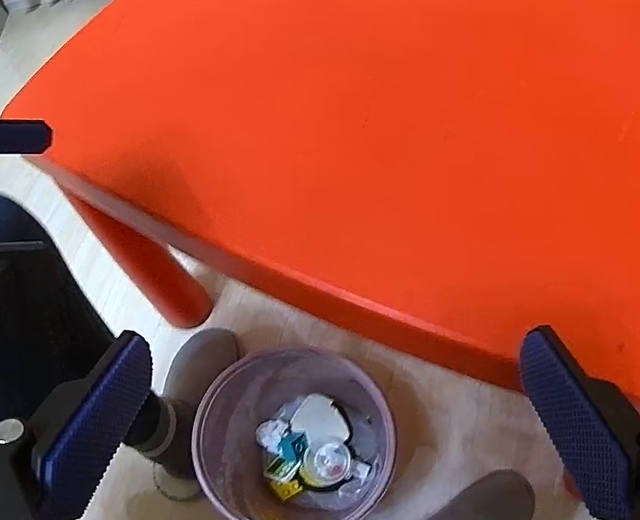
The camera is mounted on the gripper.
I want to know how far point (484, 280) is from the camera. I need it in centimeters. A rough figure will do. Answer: 21 centimeters
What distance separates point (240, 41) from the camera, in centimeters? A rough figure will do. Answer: 34 centimeters
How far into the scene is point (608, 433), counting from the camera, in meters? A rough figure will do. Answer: 0.07 meters
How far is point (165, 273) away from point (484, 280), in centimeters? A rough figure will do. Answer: 52 centimeters
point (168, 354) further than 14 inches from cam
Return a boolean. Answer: true
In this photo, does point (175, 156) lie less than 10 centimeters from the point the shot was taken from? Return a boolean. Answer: false
